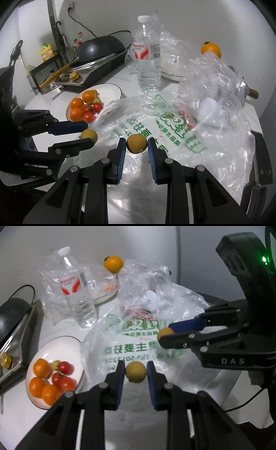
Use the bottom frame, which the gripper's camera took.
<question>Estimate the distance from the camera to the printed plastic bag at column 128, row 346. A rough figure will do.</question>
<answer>239 mm</answer>
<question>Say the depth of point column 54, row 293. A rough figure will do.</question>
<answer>254 mm</answer>
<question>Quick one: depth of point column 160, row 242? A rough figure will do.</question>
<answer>557 mm</answer>
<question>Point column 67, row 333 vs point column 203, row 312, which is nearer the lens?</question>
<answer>point column 203, row 312</answer>
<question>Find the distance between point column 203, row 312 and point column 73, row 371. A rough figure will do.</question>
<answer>309 mm</answer>
